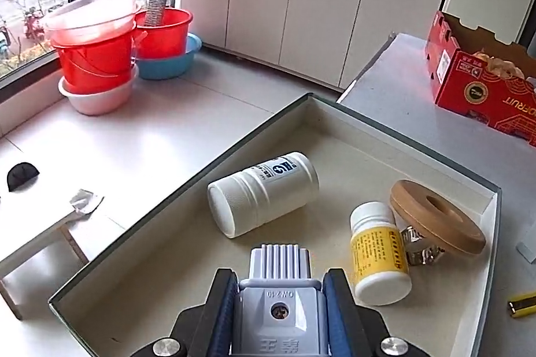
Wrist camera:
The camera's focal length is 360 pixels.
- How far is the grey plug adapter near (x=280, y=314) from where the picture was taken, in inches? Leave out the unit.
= 4.2
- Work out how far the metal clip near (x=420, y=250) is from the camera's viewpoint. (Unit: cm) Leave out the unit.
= 23.8
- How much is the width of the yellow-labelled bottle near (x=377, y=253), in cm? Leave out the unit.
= 3.4
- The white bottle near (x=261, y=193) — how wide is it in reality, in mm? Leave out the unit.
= 38
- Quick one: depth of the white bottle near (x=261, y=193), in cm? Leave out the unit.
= 22.6
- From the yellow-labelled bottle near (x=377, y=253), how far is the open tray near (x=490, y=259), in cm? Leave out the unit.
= 9.4
